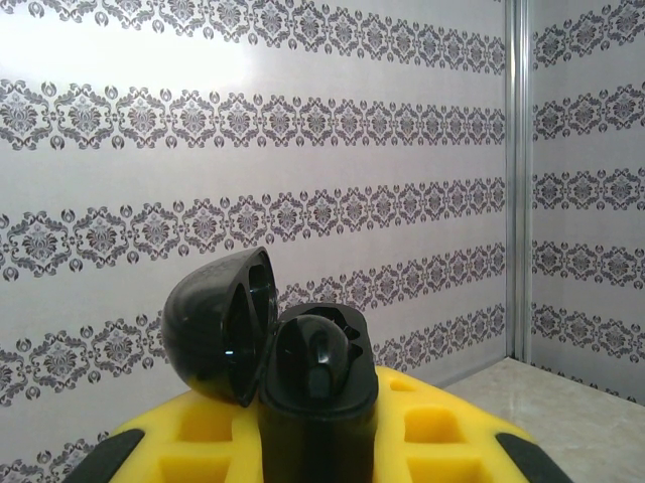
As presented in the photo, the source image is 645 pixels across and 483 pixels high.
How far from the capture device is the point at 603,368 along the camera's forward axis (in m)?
0.726

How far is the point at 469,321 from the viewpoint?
2.605ft

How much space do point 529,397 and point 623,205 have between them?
0.362 m

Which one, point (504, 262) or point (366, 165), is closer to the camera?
point (366, 165)

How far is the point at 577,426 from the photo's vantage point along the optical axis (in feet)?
1.908

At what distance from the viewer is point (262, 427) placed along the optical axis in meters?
0.062

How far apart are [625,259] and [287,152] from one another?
1.976 ft

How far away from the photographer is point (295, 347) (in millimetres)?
68

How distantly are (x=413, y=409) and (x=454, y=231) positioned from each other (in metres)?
0.728

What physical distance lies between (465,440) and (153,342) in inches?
19.53

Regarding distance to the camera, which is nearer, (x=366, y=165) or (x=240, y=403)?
(x=240, y=403)

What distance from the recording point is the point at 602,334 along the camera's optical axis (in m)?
0.719

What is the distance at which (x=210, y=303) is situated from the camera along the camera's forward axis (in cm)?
6.4

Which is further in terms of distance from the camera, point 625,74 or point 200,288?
point 625,74

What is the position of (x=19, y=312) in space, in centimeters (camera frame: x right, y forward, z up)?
(-31.8, 42.1, -7.3)

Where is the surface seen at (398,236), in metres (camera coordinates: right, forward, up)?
(0.142, 0.682, 0.014)

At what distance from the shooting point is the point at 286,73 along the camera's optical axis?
554 millimetres
